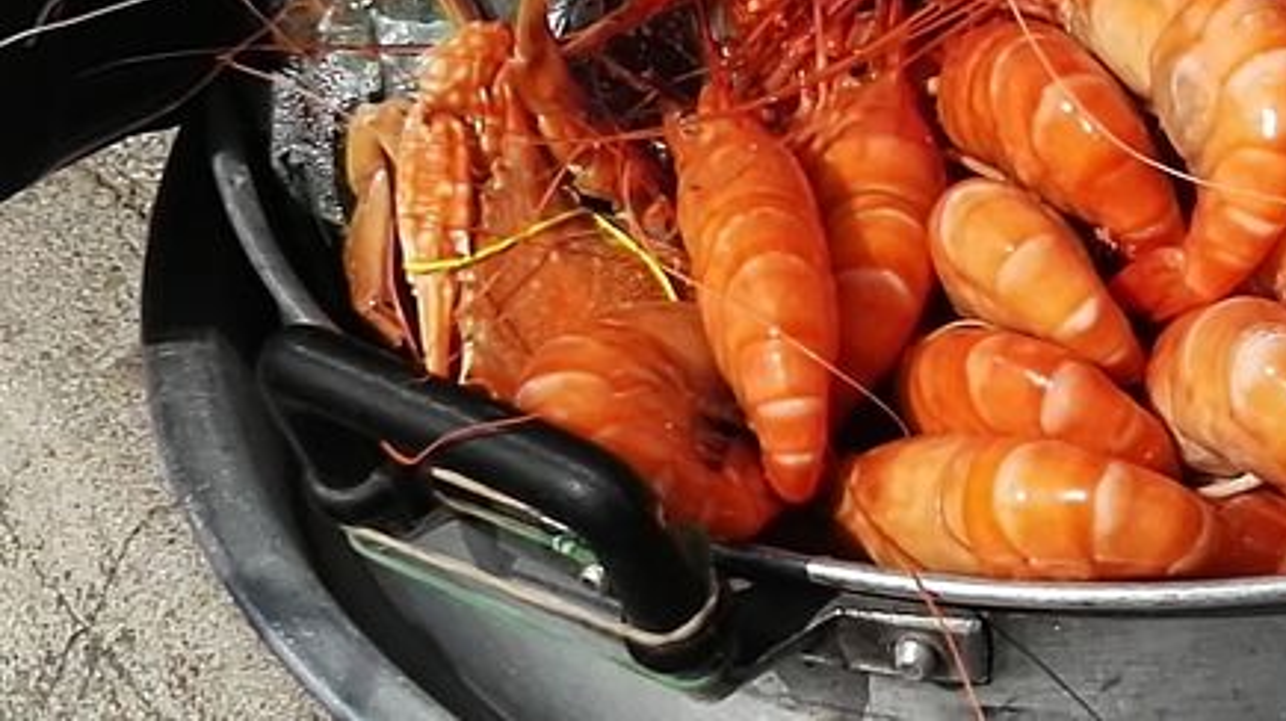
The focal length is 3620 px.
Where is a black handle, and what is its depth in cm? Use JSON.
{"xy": [507, 462], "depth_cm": 78.2}
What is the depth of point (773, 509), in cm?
86.6
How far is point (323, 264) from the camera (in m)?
0.997
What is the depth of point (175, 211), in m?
1.001
